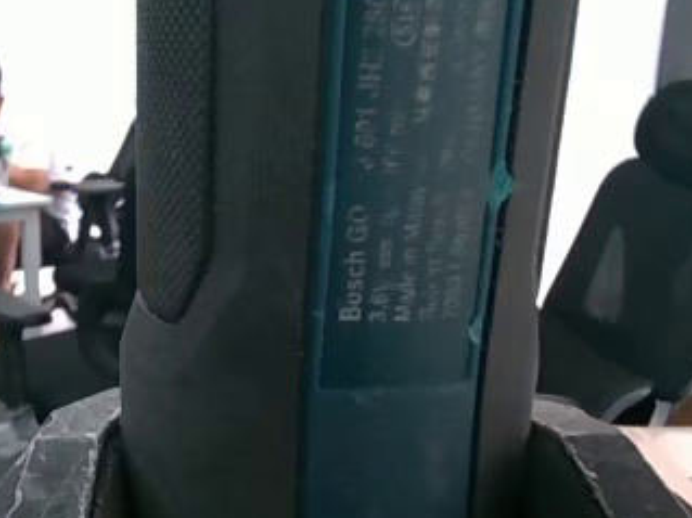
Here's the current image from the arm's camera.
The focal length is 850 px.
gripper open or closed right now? It's closed around the tool.
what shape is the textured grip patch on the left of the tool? It's a long strip that tapers to a rounded point at the bottom.
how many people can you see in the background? One, partly visible
How far is pixel 196,330 away from the screwdriver located at 339,237? I'd say 1.4 centimetres.
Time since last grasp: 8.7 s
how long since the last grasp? 8.7 s
